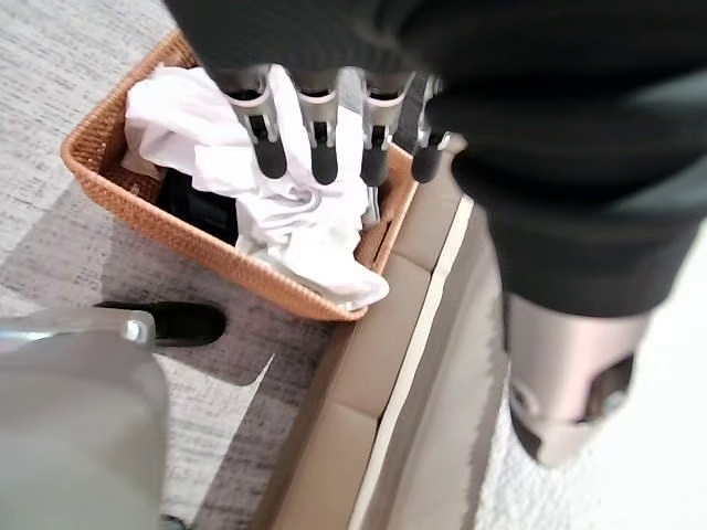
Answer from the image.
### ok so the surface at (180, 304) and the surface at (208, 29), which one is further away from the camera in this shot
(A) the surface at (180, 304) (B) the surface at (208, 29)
A

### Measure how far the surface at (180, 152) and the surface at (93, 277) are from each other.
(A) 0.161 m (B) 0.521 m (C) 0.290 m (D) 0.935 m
C

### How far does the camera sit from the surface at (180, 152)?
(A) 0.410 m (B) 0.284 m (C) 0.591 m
A

